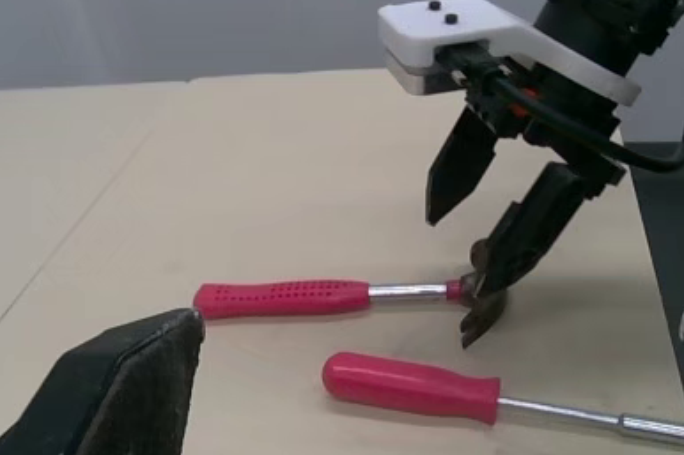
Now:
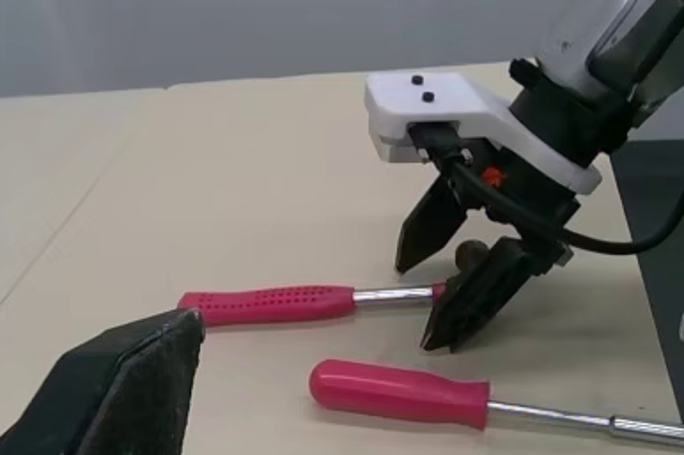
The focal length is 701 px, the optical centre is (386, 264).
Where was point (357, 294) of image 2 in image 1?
[372, 289]
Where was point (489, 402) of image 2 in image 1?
[500, 398]
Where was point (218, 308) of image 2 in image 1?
[234, 300]
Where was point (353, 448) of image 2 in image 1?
[364, 440]
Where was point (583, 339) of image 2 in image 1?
[595, 338]
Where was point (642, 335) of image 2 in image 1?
[654, 336]
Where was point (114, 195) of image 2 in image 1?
[135, 186]
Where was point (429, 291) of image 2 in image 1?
[443, 287]
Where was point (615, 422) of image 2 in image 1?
[624, 421]
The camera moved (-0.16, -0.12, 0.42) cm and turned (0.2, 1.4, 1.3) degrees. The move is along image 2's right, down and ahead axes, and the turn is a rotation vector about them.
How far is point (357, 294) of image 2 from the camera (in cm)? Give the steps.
In image 1: (372, 289)
Lens distortion: small
Corrected for the turn = (372, 289) rotated by (-0.2, -1.4, -1.3) degrees = (355, 292)
Shift in x = 355 − 357 = -2 px, too small to triangulate
Depth ≈ 39.0 cm
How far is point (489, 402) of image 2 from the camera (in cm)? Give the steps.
In image 1: (500, 398)
Lens distortion: small
Corrected for the turn = (500, 398) rotated by (-0.2, -1.4, -1.3) degrees = (486, 398)
Shift in y = 398 − 402 = -4 px, too small to triangulate
Depth ≈ 31.8 cm
